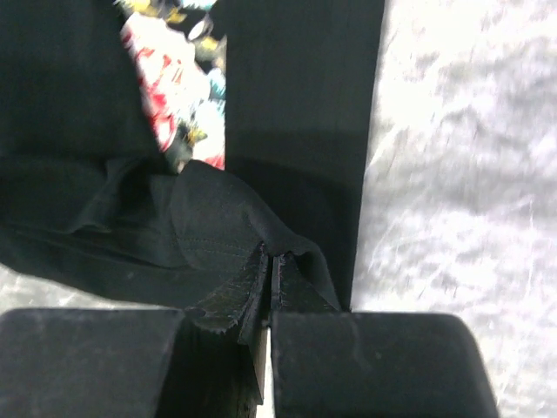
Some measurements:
Operator: Need to know the nearer one: the spot at (311,301) or the spot at (90,246).
Robot: spot at (311,301)
Operator: Need depth of the spot at (432,320) from the camera. (in centimetres) Number only.
Robot: 3.3
Operator: Measure how far the spot at (484,144) and the spot at (298,174) are from each other. (in centimetres) Number only.
Robot: 10.2
